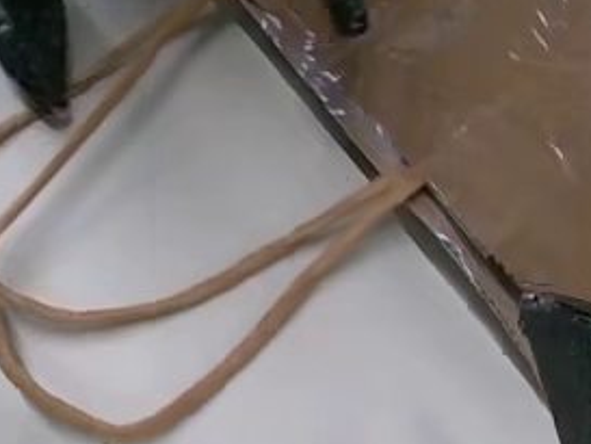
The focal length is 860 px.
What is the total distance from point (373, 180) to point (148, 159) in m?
0.053

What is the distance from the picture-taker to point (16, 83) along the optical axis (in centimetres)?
19.5

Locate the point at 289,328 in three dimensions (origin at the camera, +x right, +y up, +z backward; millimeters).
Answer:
(-2, -23, -185)

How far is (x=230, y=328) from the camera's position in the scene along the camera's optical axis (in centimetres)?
18.3

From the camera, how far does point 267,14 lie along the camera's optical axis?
20.6cm

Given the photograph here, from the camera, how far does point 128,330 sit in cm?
18.0

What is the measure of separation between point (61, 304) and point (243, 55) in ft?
0.267

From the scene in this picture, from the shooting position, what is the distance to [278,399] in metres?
0.177

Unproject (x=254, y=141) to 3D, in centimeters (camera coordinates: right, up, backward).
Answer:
(-1.0, 1.9, -20.8)

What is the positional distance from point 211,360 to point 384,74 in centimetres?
7.2

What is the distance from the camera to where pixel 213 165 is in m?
0.203

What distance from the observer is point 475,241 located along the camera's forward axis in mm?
183

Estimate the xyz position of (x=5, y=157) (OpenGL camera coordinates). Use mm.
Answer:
(-70, 16, -198)

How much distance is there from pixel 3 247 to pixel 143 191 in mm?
35

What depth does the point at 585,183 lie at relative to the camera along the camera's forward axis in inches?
6.72

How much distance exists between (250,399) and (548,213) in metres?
0.068

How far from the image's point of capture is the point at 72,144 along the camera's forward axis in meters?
0.199

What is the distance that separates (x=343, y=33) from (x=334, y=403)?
0.260 feet
